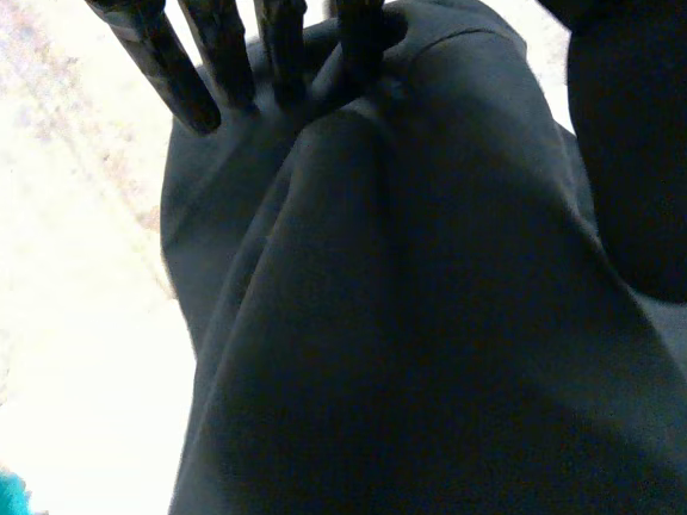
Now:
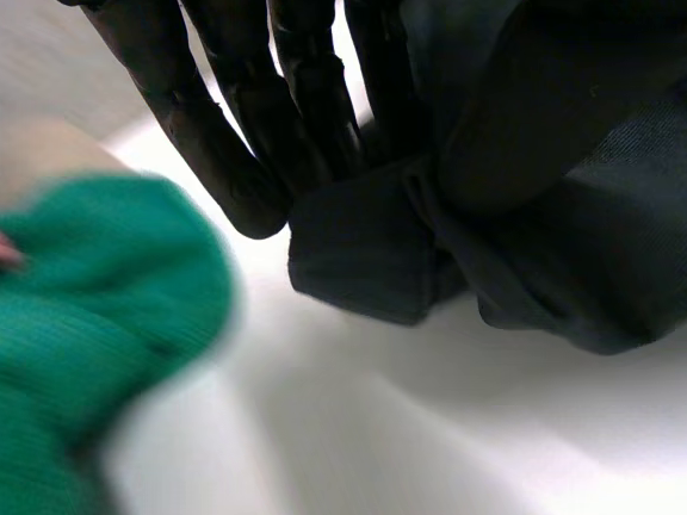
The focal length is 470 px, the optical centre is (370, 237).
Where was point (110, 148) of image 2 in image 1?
[65, 367]
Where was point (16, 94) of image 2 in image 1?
out of view
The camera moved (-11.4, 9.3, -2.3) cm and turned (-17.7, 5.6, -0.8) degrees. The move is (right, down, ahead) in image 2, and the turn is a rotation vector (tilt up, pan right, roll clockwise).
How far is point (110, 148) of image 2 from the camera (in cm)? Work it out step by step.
Same point in image 1: (65, 367)
Lens distortion: small
Corrected for the turn = (65, 367) rotated by (17.7, -5.6, 0.8) degrees = (7, 218)
Parallax in x = 7 - 110 = -103 px
Pixels from centre = 7 - 370 = -363 px
Depth = (focal length × move right - pixels from centre × move ahead) / parallax = (470 × (-11.4) - (-363) × (-2.3)) / (-103) = (-5358 - 834.9) / (-103) = -6192.9 / (-103) = 60.1 cm
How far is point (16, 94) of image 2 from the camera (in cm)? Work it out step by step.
Same point in image 1: out of view, so can't triangulate
Depth by eye ≈ 52.0 cm
